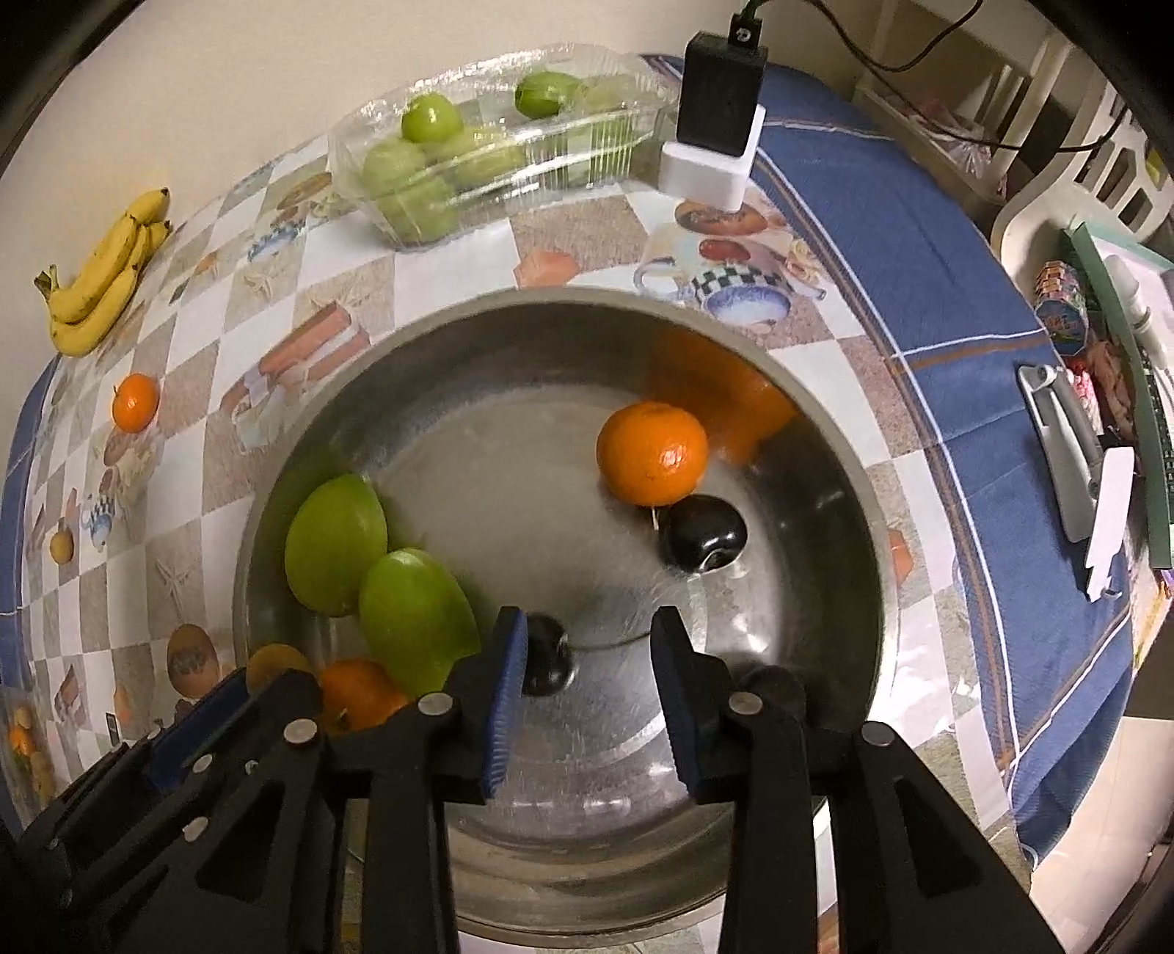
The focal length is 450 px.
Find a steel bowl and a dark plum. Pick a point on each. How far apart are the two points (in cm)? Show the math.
Steel bowl: at (558, 316), depth ≈ 15.7 cm
Dark plum: at (700, 543), depth ≈ 14.1 cm
Offset in the image plane ≈ 9.5 cm
Depth offset = 15.7 - 14.1 = 1.6 cm
Total distance = sqrt(offset in the image plane^2 + depth offset^2) = sqrt(9.5^2 + 1.6^2) = 9.6 cm
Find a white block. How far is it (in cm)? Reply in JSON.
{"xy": [704, 176], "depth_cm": 18.8}
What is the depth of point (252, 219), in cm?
23.8
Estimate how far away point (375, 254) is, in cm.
20.9
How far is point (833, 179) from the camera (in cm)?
21.3
